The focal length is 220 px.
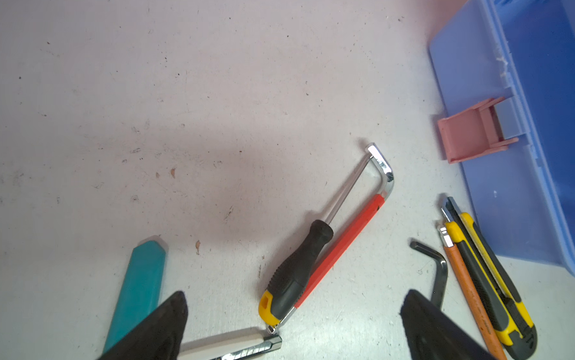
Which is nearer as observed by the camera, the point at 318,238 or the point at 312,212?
the point at 318,238

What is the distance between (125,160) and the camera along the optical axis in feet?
0.61

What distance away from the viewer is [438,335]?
2.81 inches

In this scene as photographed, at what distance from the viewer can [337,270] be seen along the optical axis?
204 millimetres

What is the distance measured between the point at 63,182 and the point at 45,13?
142 mm

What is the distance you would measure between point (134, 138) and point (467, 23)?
334 millimetres

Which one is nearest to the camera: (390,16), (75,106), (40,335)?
(40,335)

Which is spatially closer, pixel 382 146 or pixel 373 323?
pixel 373 323

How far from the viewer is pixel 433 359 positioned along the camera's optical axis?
78mm

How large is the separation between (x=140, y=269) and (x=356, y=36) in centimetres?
30.3

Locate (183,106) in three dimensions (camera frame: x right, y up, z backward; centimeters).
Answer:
(-9.5, 6.3, -20.3)

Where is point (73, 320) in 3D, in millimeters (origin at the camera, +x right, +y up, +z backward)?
(-158, -97, -164)

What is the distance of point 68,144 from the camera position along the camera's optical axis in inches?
7.16

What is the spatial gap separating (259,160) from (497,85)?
228mm

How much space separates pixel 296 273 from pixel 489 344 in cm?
22.1

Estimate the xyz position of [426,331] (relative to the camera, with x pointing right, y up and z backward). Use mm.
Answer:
(51, -51, -77)

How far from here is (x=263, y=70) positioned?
223 millimetres

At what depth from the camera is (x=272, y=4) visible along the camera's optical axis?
0.24 meters

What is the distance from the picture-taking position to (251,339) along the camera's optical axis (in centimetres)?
17.9

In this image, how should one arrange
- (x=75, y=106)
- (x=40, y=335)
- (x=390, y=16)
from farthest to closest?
(x=390, y=16) > (x=75, y=106) > (x=40, y=335)

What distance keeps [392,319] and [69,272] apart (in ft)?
0.91

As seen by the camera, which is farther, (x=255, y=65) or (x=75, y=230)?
(x=255, y=65)

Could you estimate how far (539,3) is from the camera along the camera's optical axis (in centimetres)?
23.4
